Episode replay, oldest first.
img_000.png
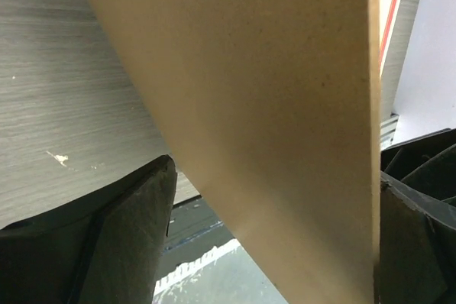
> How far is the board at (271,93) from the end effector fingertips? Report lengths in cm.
5.4
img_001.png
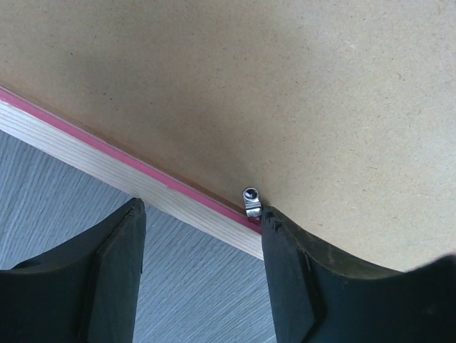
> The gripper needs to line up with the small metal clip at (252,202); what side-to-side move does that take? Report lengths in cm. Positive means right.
2.3
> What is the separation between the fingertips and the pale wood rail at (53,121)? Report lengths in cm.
7.7
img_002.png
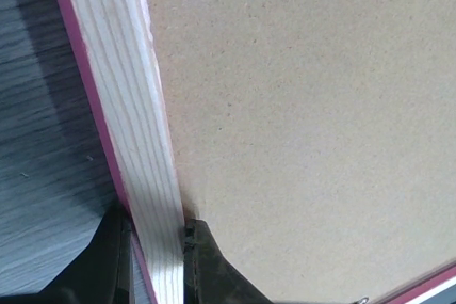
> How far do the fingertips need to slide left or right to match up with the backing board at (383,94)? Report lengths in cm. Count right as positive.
7.7
